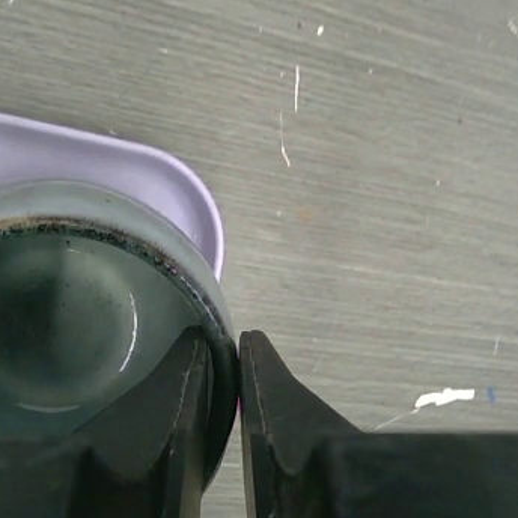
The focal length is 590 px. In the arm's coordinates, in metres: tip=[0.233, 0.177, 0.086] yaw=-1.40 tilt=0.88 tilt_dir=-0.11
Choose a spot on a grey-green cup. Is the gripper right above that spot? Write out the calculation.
Grey-green cup: pixel (15, 327)
Going straight down, the gripper lands at: (222, 342)
Gap right in the image ≈ -0.051 m
Gap up in the image ≈ 0.001 m
Image right, in the arm's axes = (cos(yaw), sin(yaw)) = (cos(-1.40), sin(-1.40)) = (0.170, -0.985)
Image up, in the arm's axes = (-sin(yaw), cos(yaw)) = (0.985, 0.170)
Move = gap right × image right + gap up × image up = -0.051 × (0.170, -0.985) + 0.001 × (0.985, 0.170) = (-0.008, 0.050) m
New position = tip + move = (0.233, 0.177) + (-0.008, 0.050) = (0.225, 0.227) m
Length of the move = √((-0.008)² + 0.050²) = 0.051 m
Lined up (within 0.02 m)? 0.051 ≥ 0.02, so no
